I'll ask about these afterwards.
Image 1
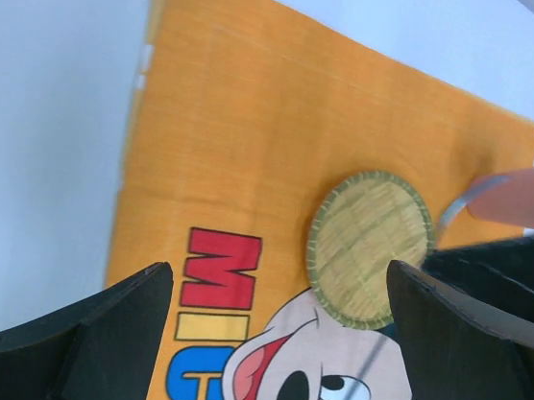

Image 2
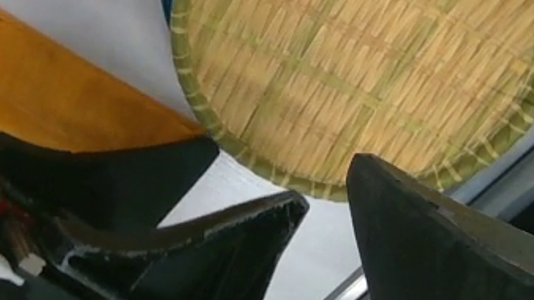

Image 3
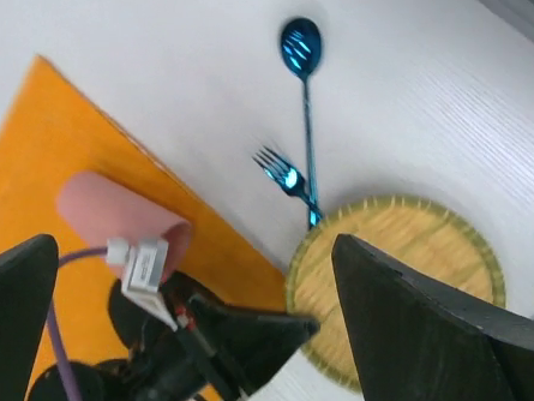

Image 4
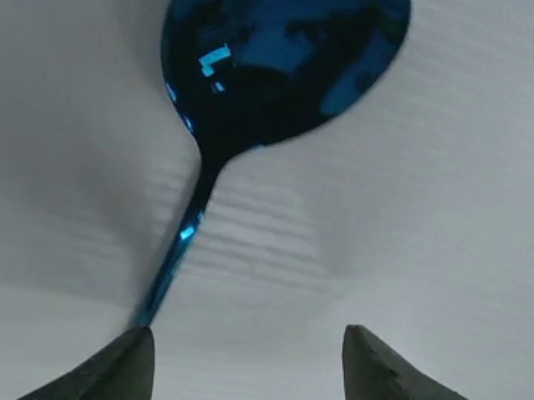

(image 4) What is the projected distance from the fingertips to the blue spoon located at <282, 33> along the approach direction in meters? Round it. 0.02 m
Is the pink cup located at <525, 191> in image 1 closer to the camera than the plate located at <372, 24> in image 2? no
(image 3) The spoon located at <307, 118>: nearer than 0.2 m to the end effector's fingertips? no
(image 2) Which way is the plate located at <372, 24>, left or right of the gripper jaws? right
